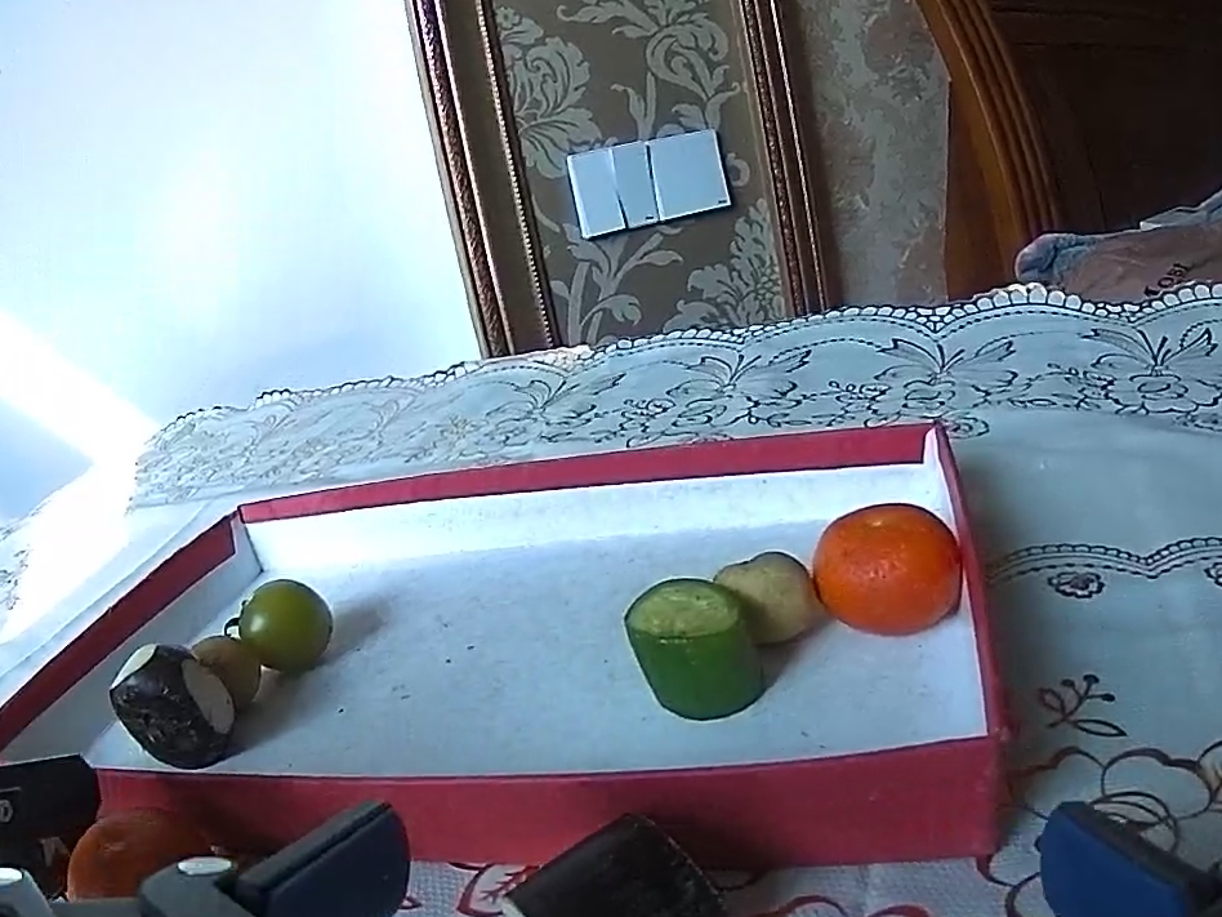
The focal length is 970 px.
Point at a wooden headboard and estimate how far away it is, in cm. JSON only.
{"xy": [1109, 98], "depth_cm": 115.1}
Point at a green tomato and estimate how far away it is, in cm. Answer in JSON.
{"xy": [285, 622], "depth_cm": 31.5}
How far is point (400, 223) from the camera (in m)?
0.87
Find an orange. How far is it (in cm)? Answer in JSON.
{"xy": [886, 569], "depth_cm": 27.0}
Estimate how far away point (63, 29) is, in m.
0.66
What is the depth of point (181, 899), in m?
0.08
